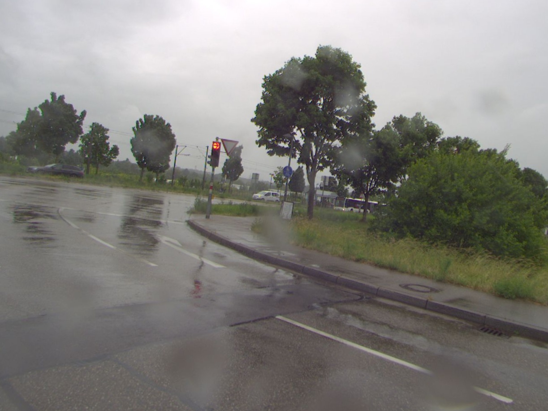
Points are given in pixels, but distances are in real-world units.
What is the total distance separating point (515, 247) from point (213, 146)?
1377cm

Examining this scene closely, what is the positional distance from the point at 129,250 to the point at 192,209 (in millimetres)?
13814

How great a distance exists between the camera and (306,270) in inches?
386

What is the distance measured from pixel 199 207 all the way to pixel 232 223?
16.3ft

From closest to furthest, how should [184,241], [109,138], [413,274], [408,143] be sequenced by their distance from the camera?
[413,274]
[184,241]
[408,143]
[109,138]

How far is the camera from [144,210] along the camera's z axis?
68.4 ft

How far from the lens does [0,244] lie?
8.23 meters

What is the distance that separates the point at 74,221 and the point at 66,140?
43.6 metres

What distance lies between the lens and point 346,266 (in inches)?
413

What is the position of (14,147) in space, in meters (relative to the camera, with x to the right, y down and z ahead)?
(-35.79, -7.80, 64.27)

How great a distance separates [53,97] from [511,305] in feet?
181

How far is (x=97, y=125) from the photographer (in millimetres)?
68355

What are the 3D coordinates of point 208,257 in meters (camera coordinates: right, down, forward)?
(-1.43, 1.11, 10.04)

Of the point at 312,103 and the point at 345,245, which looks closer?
the point at 345,245

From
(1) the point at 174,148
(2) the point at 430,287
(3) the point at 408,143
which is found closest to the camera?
(2) the point at 430,287

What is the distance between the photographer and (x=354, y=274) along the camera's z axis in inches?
368

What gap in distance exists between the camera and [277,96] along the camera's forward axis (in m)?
23.2

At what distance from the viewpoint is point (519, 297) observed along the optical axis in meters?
8.44

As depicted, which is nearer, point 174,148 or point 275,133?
point 275,133

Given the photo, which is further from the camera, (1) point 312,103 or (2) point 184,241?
(1) point 312,103

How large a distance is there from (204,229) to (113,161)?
6160 centimetres

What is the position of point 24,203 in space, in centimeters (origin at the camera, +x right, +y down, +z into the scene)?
(-862, -9, 1616)

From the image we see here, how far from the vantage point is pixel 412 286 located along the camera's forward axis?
8.71m
